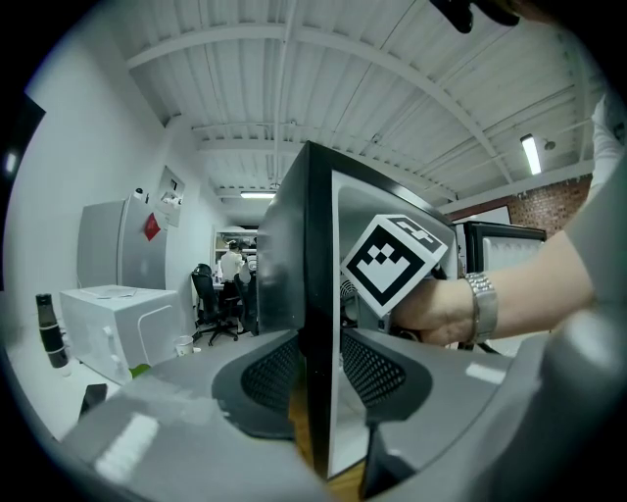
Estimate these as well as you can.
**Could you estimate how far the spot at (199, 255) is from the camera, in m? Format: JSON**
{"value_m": 2.255}

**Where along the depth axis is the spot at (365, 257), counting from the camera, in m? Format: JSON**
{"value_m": 0.129}

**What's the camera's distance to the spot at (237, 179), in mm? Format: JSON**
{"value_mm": 2843}

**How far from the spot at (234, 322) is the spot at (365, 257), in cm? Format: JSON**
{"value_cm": 311.3}

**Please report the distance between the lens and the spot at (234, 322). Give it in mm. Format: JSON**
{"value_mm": 2438}

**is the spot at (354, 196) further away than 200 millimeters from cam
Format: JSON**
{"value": false}

